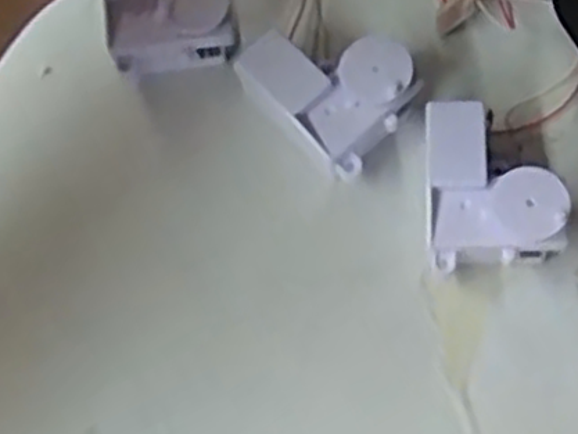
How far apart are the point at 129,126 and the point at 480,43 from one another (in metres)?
0.119

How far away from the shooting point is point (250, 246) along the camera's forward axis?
1.015 ft

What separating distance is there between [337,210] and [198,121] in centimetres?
5.5

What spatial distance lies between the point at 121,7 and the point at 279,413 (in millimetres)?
139

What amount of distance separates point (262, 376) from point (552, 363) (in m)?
0.086

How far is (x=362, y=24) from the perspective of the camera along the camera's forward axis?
33.1 centimetres

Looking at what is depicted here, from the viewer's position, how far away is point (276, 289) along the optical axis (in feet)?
0.993

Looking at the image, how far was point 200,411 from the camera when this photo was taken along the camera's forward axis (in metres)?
0.292

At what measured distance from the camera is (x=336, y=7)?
1.090 ft

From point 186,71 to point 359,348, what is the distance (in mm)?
109

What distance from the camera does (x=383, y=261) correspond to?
0.982 feet

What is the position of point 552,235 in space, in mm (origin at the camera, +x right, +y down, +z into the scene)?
(75, 5, 270)

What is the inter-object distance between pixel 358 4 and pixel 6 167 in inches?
5.11

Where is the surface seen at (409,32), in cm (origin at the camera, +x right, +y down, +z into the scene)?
(4.1, -6.2, 32.4)

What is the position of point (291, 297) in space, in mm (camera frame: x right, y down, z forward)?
(1, 25, 301)

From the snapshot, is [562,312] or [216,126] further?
[216,126]

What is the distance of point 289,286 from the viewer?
0.303 metres

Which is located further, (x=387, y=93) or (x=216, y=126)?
(x=216, y=126)

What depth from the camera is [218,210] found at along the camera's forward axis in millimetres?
313

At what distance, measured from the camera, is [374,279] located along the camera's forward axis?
29.8 cm

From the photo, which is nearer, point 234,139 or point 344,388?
point 344,388
